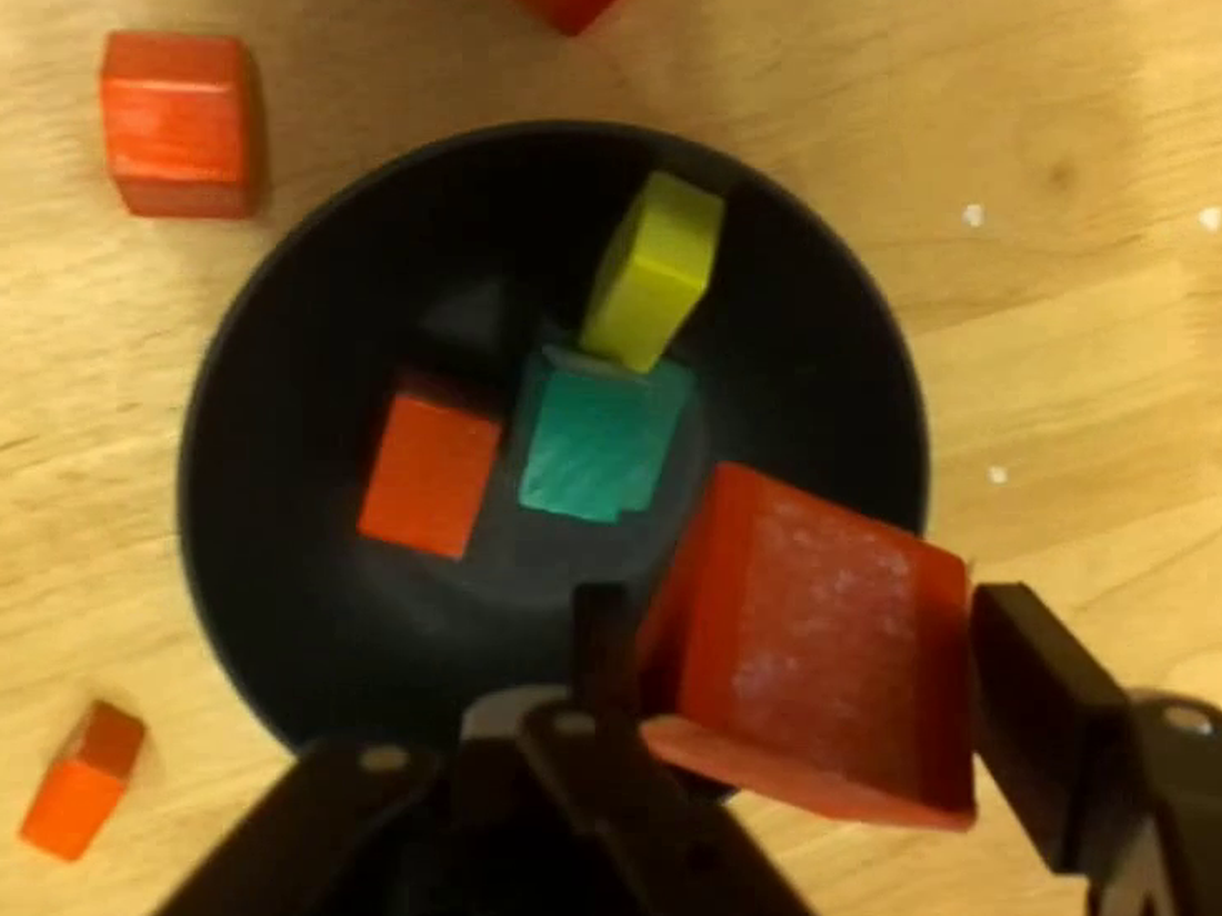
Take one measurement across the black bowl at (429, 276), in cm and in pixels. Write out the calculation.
Real size ≈ 15.9 cm
Opposite edges: (185, 561), (852, 255)
Size in the image = sqrt((852 - 185)^2 + (561 - 255)^2) = 734 px
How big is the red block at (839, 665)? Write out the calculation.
Real size ≈ 4.4 cm
Opposite edges: (657, 594), (968, 715)
Size in the image = sqrt((968 - 657)^2 + (715 - 594)^2) = 334 px
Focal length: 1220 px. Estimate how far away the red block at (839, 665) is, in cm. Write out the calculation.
Depth = focal length * real size / size in the image = 1220 * 4.4 / 334 = 16.1 cm
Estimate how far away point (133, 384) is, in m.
0.31
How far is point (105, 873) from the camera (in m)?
0.36
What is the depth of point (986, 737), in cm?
16.3
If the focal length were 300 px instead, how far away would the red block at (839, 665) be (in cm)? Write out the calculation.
Depth = focal length * real size / size in the image = 300 * 4.4 / 334 = 4.0 cm
